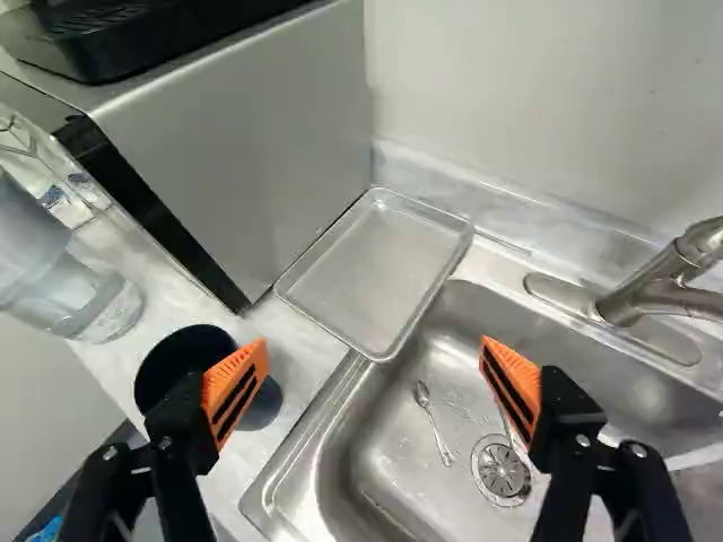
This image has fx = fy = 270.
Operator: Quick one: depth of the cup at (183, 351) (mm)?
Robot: 273 millimetres
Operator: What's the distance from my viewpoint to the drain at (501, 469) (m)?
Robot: 0.500 metres
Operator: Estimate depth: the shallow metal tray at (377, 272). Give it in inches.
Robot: 19.1 inches
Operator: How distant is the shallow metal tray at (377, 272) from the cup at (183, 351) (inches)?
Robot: 12.1 inches
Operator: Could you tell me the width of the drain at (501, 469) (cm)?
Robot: 9.7 centimetres
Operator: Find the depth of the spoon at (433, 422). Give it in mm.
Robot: 538 millimetres
